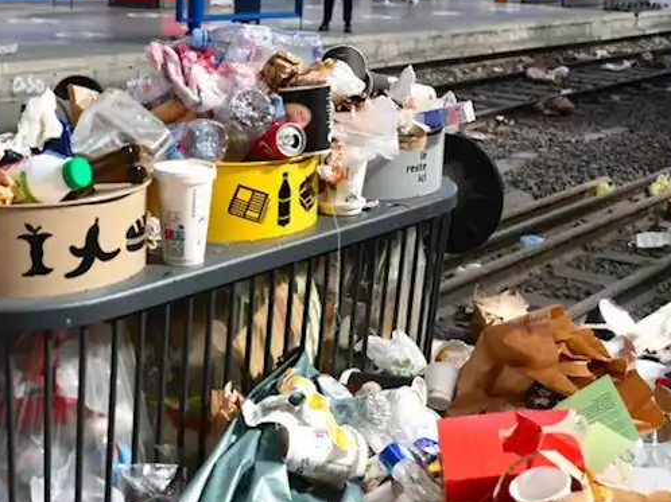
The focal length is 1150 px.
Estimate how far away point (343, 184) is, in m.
2.739
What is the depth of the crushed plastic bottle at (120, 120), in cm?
238.7
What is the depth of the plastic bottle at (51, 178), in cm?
208.0
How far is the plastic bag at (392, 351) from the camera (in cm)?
297.1
